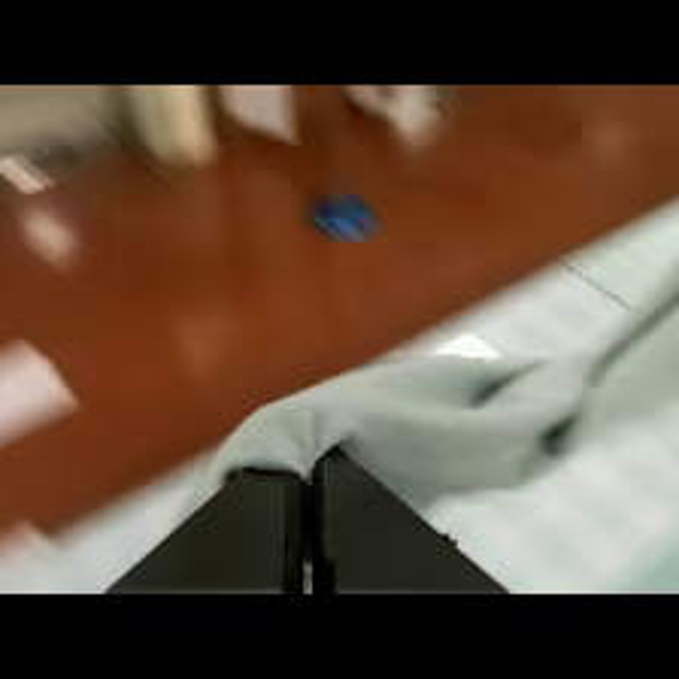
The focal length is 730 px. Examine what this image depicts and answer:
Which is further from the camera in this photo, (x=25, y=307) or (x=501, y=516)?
(x=25, y=307)

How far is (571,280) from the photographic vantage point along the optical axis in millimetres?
1165

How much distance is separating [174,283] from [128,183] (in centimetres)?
37.8

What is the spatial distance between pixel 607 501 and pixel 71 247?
1.07 m

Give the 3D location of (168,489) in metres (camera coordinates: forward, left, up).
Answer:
(0.887, 0.180, -0.169)

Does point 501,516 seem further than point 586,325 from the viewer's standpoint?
No

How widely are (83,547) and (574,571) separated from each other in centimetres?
54.8

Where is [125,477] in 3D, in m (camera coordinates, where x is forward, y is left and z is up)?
(0.952, 0.249, -0.165)

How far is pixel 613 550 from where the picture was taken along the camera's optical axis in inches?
31.43

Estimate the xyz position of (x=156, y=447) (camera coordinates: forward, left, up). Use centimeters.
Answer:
(100.6, 22.1, -13.3)

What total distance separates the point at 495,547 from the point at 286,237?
32.78 inches

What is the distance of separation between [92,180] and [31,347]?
542 mm

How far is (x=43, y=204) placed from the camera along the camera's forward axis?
1.53 meters

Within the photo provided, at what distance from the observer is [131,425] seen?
3.410 ft

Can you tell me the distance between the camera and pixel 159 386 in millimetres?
1111

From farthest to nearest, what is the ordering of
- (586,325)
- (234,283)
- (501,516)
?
(234,283), (586,325), (501,516)

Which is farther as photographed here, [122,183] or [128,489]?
[122,183]

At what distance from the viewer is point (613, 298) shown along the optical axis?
44.42 inches

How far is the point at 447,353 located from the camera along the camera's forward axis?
3.368ft

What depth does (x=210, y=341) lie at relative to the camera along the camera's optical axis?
1.22m

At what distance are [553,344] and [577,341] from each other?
0.04 meters

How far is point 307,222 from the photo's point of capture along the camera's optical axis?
150.3cm

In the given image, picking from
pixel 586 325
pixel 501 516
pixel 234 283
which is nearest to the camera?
pixel 501 516
